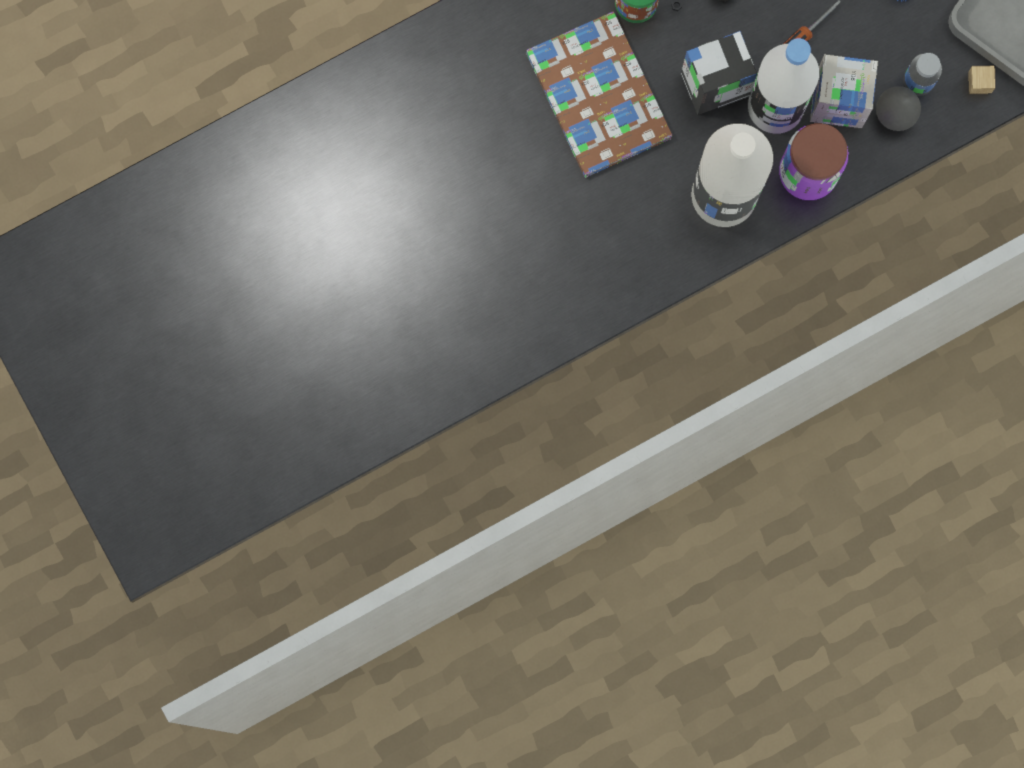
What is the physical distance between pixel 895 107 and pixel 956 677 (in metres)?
1.081

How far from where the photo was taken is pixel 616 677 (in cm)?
451.9

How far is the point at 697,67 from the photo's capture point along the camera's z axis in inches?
149.04

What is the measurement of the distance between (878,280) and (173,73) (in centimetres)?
117.5

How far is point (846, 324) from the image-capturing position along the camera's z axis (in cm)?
459.5

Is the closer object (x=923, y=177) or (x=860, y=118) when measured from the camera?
(x=860, y=118)

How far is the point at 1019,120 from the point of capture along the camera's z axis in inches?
182.72

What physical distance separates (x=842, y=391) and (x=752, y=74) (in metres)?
0.745

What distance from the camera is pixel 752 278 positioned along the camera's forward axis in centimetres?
460.5

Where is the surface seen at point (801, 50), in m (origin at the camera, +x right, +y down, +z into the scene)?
(0.361, -0.415, 3.607)

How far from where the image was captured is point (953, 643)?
452.8cm

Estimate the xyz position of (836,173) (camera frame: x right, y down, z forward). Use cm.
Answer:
(42.2, -27.4, 376.4)

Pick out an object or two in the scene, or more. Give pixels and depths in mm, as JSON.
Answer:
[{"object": "bottle", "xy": [783, 87], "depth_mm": 3694}, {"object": "box", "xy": [844, 91], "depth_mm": 3792}]

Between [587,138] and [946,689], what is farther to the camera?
[946,689]

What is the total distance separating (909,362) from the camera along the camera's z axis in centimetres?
456.4

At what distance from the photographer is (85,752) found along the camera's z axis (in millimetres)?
4501

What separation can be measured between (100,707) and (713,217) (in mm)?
1342

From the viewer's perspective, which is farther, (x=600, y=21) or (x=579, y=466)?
(x=579, y=466)
